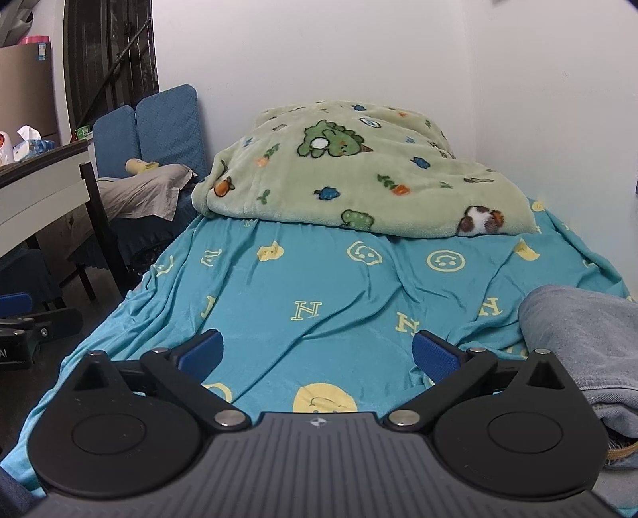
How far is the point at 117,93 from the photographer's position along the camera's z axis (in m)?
1.203

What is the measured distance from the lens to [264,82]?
110.0 cm

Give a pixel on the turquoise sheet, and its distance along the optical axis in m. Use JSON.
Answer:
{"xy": [339, 291], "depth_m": 0.451}

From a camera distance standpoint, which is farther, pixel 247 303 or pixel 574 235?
pixel 574 235

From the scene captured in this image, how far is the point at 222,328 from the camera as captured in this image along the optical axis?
1.300ft

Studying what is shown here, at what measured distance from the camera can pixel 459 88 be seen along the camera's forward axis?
1.028m

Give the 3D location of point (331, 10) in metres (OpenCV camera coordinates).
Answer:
(0.045, -1.047, 0.921)

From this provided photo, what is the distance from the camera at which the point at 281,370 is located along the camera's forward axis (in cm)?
31.7

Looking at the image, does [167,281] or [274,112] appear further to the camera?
[274,112]

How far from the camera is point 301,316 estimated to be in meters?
0.401

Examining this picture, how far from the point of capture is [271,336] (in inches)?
14.66

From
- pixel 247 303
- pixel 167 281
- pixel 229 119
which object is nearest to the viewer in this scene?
pixel 247 303

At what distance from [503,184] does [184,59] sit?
138.0 centimetres

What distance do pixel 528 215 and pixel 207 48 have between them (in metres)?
1.377

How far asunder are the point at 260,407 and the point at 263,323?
0.138 m

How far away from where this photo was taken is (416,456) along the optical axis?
0.045 m

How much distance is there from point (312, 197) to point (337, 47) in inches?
32.26

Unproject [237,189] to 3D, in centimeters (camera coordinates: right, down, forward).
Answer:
(-21.8, -18.8, 74.1)
